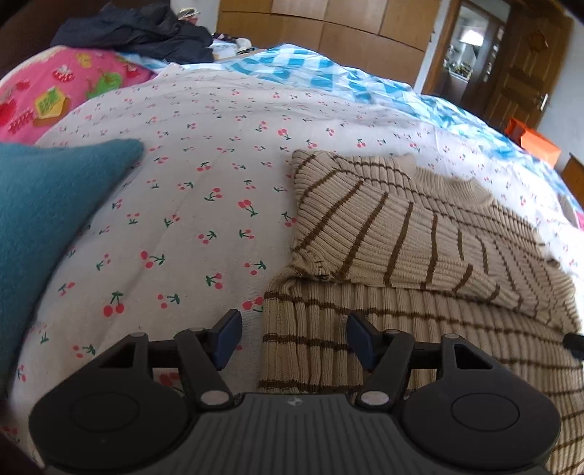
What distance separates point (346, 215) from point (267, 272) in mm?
74

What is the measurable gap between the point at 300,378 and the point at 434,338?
0.090 m

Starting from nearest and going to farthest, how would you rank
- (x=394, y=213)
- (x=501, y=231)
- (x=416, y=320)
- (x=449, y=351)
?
(x=449, y=351)
(x=416, y=320)
(x=394, y=213)
(x=501, y=231)

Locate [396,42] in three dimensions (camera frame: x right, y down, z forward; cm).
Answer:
(78.6, -162.4, 151.6)

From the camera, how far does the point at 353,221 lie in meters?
0.198

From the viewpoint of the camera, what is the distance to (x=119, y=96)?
1.076ft

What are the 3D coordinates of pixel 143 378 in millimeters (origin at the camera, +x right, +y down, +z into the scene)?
(-41, 34, 61)

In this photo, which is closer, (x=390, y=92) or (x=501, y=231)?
(x=501, y=231)

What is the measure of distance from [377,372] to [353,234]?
0.131 m

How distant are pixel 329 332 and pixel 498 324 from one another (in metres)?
0.144

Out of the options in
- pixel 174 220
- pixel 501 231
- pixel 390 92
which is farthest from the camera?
pixel 390 92

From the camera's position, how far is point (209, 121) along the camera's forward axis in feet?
0.963

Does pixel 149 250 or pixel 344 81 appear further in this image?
pixel 344 81

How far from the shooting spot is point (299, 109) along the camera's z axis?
1.268 ft

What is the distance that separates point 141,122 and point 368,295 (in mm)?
331

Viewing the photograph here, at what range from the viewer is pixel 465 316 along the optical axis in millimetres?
168

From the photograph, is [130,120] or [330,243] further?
[130,120]

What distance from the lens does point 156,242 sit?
16.8 cm

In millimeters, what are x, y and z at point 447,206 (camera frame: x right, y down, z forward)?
(170, -52, 266)

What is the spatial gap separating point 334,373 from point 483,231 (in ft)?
0.798

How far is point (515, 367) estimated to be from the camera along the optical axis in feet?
0.460

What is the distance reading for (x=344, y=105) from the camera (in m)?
0.477

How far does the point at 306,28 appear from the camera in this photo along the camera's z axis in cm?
152.7
